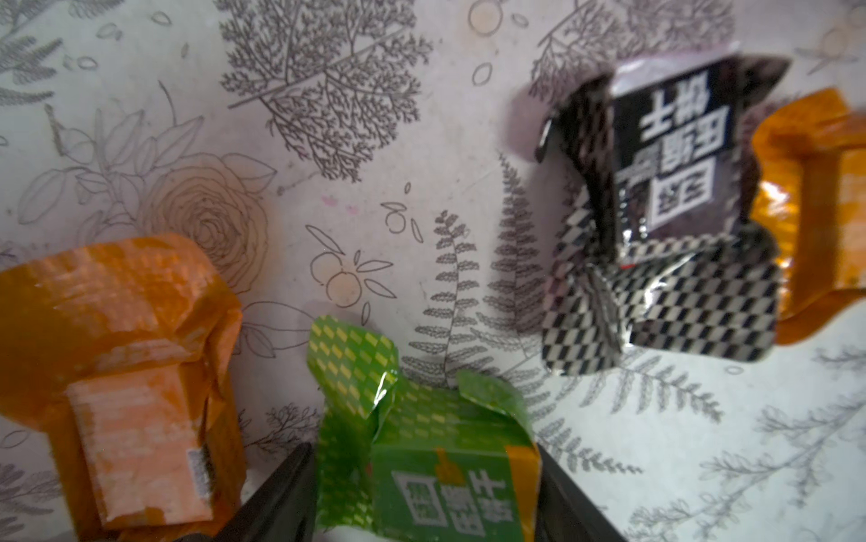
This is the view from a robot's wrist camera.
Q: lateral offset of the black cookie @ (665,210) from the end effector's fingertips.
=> 2 inches right
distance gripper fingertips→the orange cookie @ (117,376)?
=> ~3 inches
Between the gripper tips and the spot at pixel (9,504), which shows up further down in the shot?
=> the spot at pixel (9,504)
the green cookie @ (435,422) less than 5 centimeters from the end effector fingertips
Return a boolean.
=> true
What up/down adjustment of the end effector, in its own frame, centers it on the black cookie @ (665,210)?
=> 3 inches up
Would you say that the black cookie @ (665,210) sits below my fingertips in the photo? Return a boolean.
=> false
